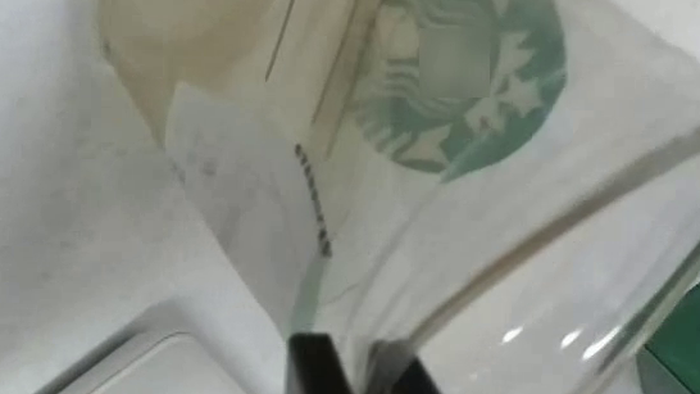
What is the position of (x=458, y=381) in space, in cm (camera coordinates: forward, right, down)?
(19.9, 2.2, 3.8)

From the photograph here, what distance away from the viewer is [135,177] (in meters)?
0.28

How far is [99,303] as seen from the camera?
0.31m

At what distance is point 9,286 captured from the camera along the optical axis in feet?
0.92

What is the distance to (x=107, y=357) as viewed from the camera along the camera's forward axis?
318 mm

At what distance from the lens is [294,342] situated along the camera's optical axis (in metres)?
0.16

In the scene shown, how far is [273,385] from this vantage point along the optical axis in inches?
16.01

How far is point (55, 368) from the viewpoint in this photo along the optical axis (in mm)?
317

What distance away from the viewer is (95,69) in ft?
0.82

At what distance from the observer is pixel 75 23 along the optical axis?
238 millimetres
